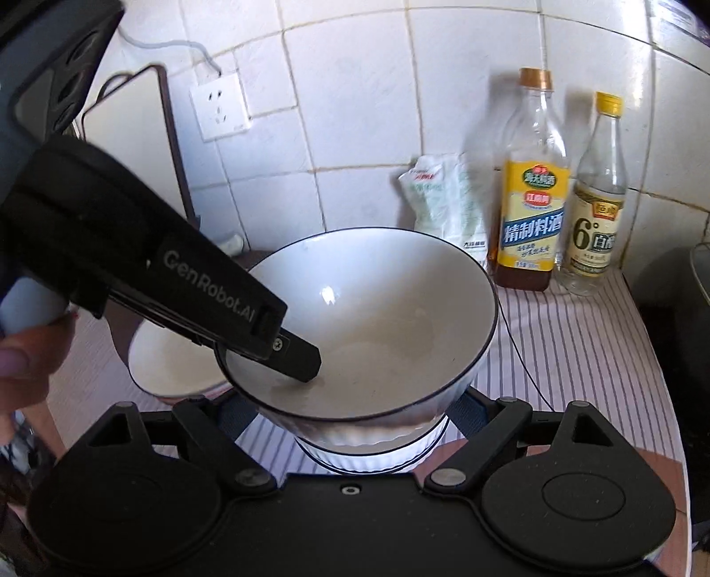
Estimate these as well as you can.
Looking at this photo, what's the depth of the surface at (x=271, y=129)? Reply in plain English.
The distance from the camera to the surface at (x=271, y=129) comes out to 40.6 centimeters.

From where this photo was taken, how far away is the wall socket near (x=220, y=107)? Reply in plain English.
The range from the camera to the wall socket near (x=220, y=107) is 39.3 centimeters.

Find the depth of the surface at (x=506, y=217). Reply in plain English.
Relative to the camera, the surface at (x=506, y=217) sits at a depth of 32.8 centimeters.

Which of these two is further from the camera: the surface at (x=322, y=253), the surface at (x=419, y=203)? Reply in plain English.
Of the surface at (x=322, y=253) and the surface at (x=419, y=203), the one farther from the camera is the surface at (x=419, y=203).

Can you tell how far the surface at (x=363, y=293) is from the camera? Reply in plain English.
Seen from the camera, the surface at (x=363, y=293) lies at a depth of 17.0 centimeters.

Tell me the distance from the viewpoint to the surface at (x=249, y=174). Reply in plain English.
Seen from the camera, the surface at (x=249, y=174) lies at a depth of 46.2 centimeters.

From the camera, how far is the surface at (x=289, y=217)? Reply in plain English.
Measured from the camera, the surface at (x=289, y=217) is 49.3 centimeters away.

